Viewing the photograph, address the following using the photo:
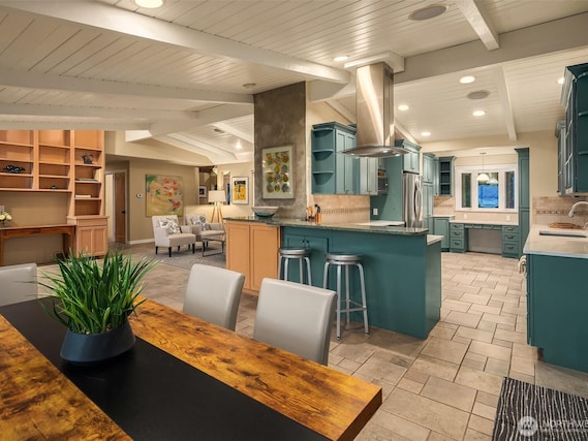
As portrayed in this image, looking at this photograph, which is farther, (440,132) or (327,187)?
(440,132)

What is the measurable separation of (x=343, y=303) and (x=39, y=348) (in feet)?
9.51

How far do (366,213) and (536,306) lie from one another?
394 centimetres

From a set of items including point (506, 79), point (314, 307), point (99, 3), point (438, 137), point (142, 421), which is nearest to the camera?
point (142, 421)

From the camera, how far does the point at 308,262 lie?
12.2 ft

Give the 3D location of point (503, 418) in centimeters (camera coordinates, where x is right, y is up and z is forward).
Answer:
(121, -115, 202)

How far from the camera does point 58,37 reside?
280 cm

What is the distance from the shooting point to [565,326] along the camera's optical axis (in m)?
2.63

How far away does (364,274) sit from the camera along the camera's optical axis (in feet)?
11.4

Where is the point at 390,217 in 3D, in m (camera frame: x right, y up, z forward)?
(1.85, 0.06, 6.70)

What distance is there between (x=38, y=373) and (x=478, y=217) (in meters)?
8.93

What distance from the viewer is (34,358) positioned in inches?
45.8

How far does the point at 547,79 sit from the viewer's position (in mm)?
4372

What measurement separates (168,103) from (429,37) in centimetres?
368

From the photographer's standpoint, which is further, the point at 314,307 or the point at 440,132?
the point at 440,132

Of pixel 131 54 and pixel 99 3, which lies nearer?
pixel 99 3

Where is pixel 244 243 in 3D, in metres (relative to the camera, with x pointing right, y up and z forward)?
(-0.66, -0.30, 4.52)

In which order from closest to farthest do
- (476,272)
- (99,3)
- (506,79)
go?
1. (99,3)
2. (506,79)
3. (476,272)

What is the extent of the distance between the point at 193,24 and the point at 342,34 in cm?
133

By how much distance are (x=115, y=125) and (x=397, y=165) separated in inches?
213

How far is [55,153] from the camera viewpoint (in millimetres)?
6698

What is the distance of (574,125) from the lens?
9.28 ft

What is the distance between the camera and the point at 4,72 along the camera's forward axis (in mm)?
3271
